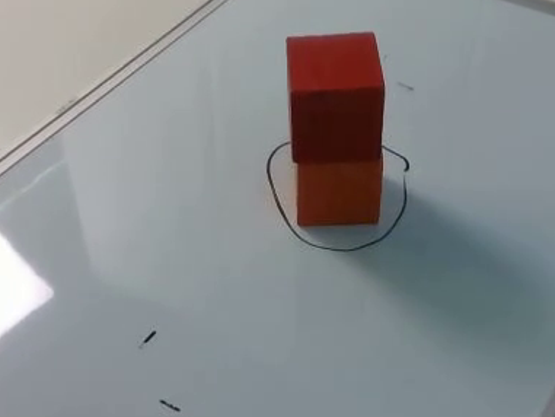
[INFO] width of the orange cube located at 337,191: 48 mm
[INFO] width of the red cube located at 334,70: 48 mm
[INFO] longest side of the red cube located at 334,70: 68 mm
[INFO] depth reading for the orange cube located at 337,191: 510 mm
